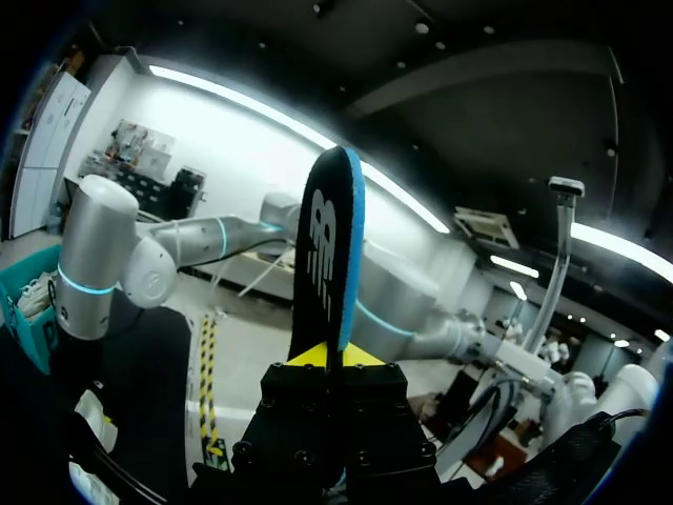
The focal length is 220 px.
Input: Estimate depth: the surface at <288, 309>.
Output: about 3.34 m
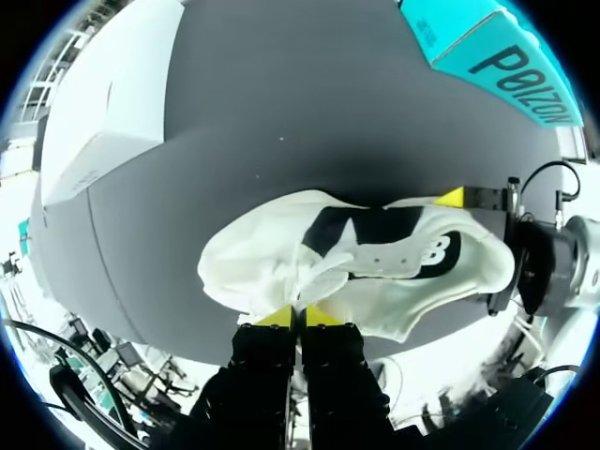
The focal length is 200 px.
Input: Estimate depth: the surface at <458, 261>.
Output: about 0.16 m
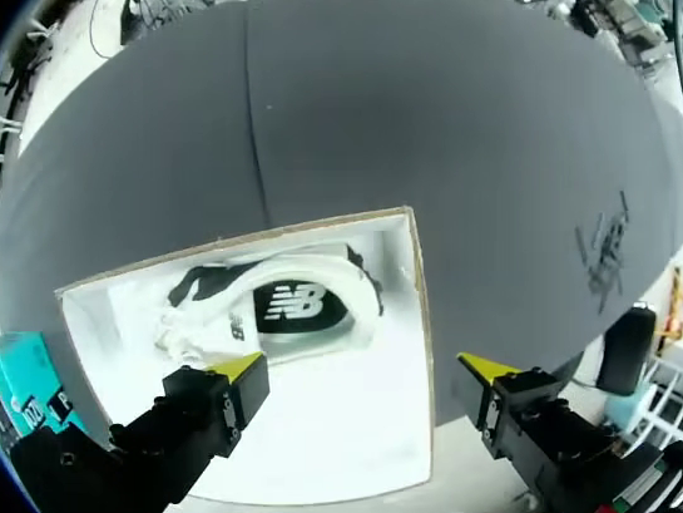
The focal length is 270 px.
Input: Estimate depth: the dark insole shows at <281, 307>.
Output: about 0.23 m
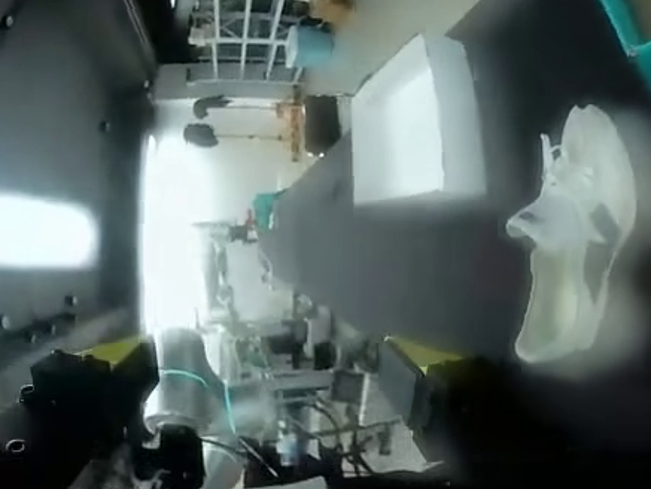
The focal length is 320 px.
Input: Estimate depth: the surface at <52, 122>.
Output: about 2.22 m
